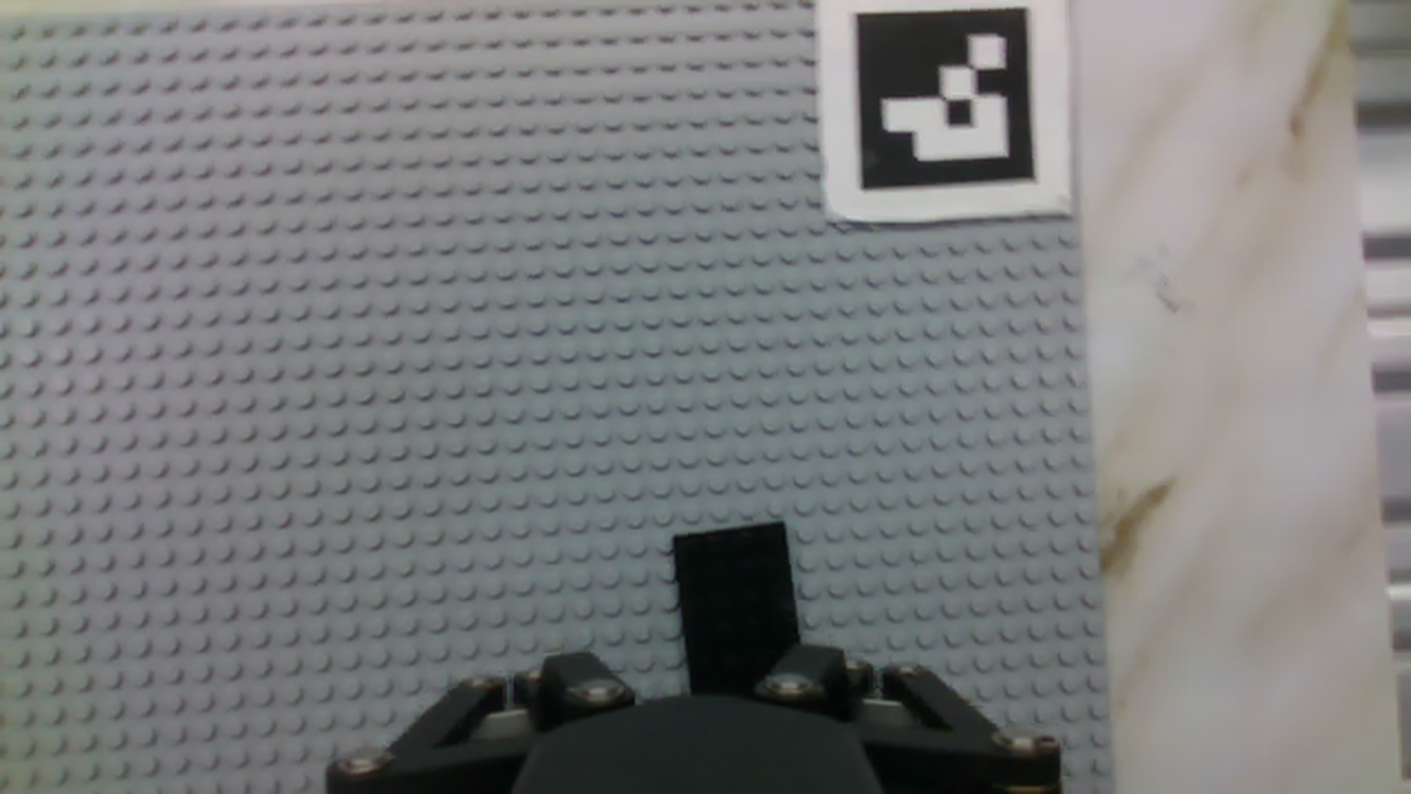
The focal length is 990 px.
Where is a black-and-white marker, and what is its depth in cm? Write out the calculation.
Position in the image: (942, 69)
Opposite edges: (821, 111), (1070, 111)
Apparent size = 1070 - 821 = 249 px
Real size ~ 7.1 cm
Depth = focal length * real size / apparent size = 990 * 7.1 / 249 = 28.2 cm
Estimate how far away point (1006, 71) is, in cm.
28.4
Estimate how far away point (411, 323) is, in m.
0.28
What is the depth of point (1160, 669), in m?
0.29
